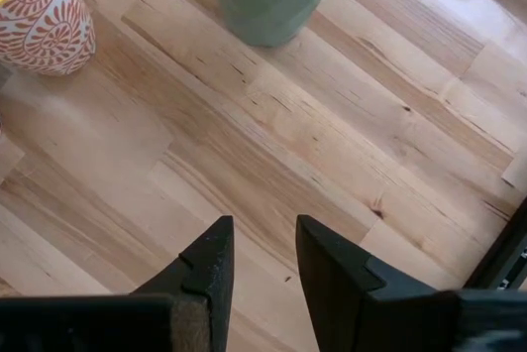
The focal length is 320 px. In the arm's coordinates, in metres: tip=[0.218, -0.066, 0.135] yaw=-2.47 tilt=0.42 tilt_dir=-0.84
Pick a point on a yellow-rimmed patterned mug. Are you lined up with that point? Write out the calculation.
Yellow-rimmed patterned mug: pixel (30, 30)
Going straight down, the gripper lands at: (256, 209)
Error right in the image ≈ -0.132 m
Error up in the image ≈ 0.104 m
Image right, in the arm's axes = (cos(yaw), sin(yaw)) = (cos(-2.47), sin(-2.47)) = (-0.783, -0.622)
Image up, in the arm's axes = (-sin(yaw), cos(yaw)) = (0.622, -0.783)
Move = error right · image right + error up · image up = -0.132 · (-0.783, -0.622) + 0.104 · (0.622, -0.783) = (0.168, 0.001) m
Target = tip + move = (0.218, -0.066) + (0.168, 0.001) = (0.386, -0.065) m
Length of the move = √(0.168² + 0.001²) = 0.168 m
Lined up (within 0.02 m)? 0.168 ≥ 0.02, so no
